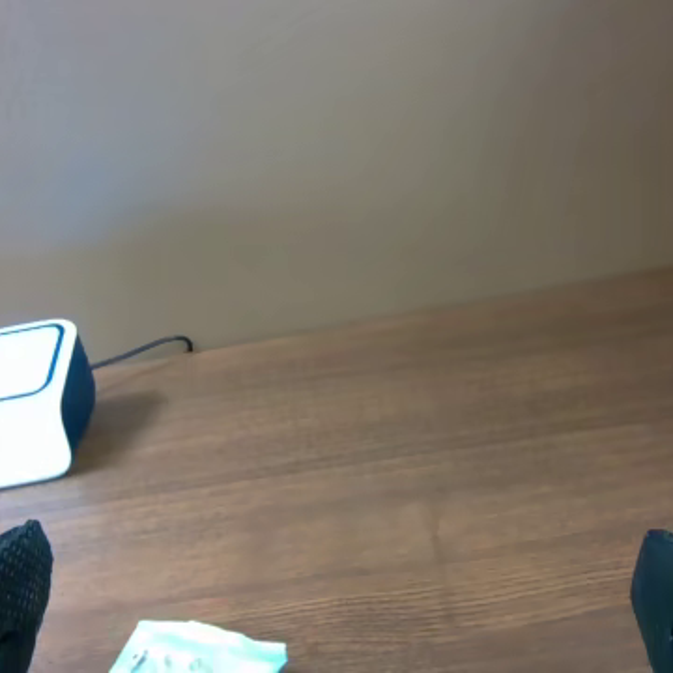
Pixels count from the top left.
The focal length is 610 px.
### Does reaching the scanner located at x=17, y=404 mean moving the hand left or right?
left

### how far forward must the claw go to be level with the scanner located at x=17, y=404
12.3 inches

